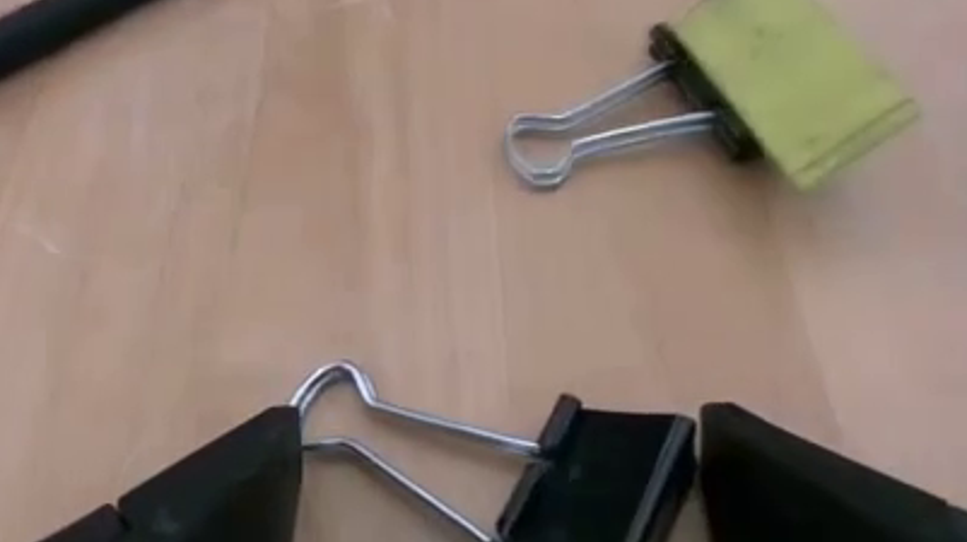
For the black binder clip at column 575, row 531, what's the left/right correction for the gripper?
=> Right 0.005 m.
